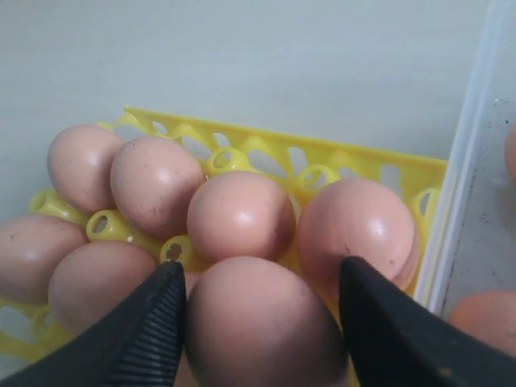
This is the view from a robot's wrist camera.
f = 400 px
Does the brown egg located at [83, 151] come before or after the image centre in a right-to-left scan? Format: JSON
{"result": "after"}

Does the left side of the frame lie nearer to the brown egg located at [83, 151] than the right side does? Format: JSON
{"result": "yes"}

